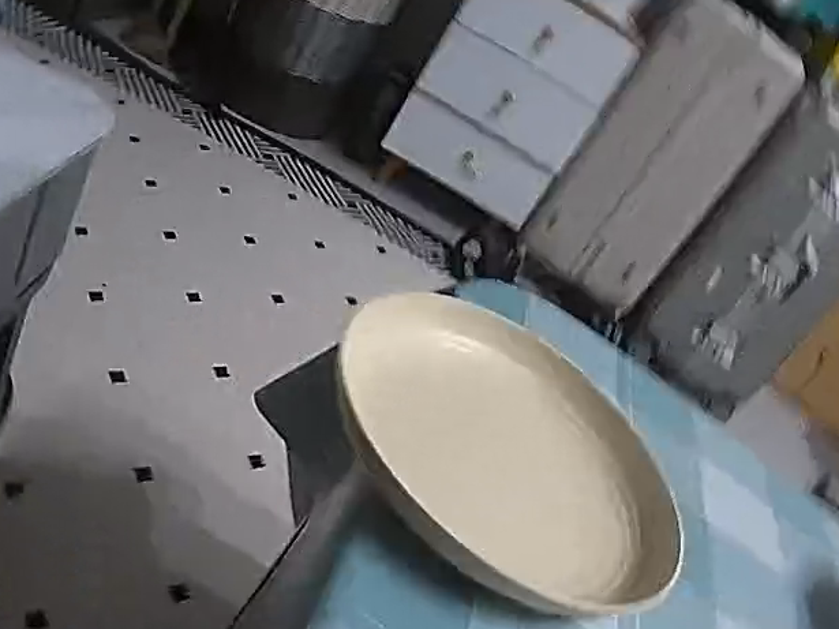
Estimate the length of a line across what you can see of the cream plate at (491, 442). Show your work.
Real size ≈ 19.0 cm
Edge pixels: (360, 312), (651, 604)
Size in pixels = sqrt((651 - 360)^2 + (604 - 312)^2) = 412 px
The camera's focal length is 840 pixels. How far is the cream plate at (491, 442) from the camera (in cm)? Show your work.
Distance from the camera = focal length * real size / size in pixels = 840 * 19.0 / 412 = 38.7 cm
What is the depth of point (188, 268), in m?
1.199
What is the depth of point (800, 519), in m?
0.541
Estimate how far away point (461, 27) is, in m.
1.484
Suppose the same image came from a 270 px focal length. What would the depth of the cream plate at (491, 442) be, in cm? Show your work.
Distance from the camera = focal length * real size / size in pixels = 270 * 19.0 / 412 = 12.5 cm
